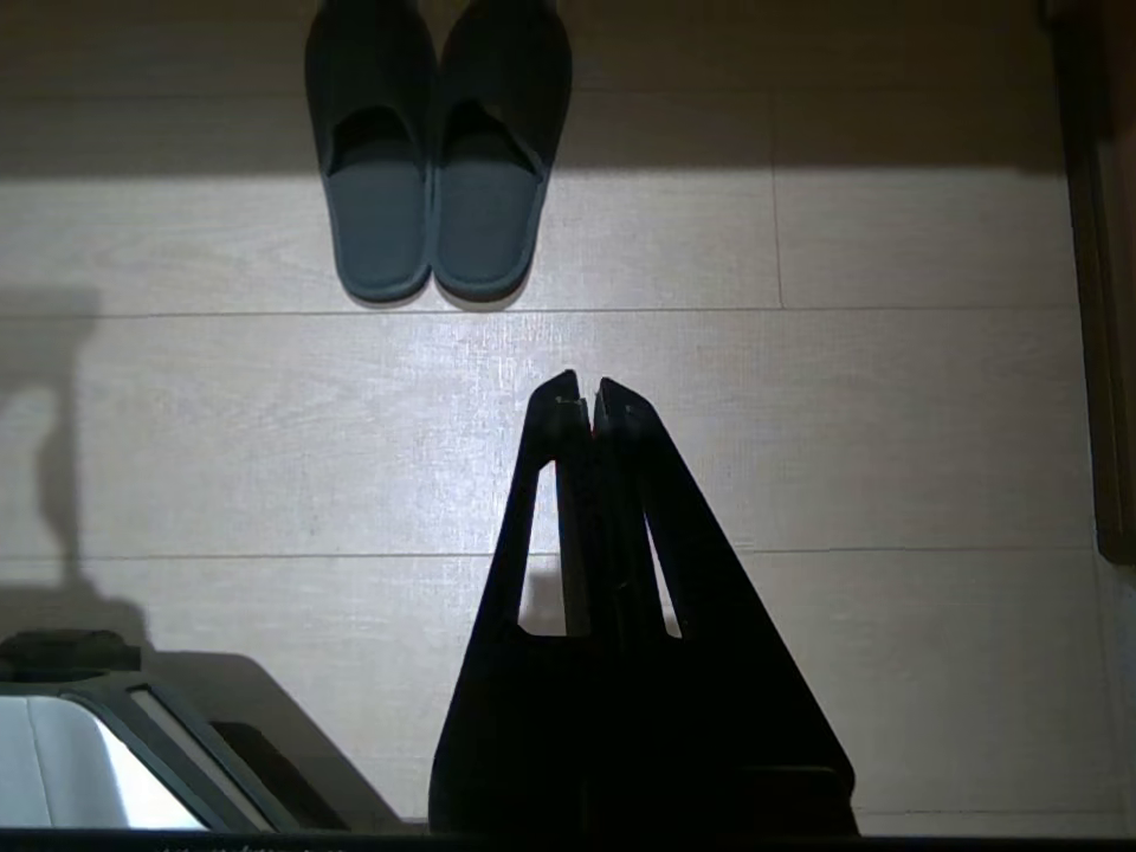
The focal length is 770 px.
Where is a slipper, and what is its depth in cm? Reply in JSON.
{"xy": [508, 60], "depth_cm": 61.3}
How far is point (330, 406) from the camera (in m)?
0.618
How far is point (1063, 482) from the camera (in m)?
0.608
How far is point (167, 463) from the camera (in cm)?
61.1
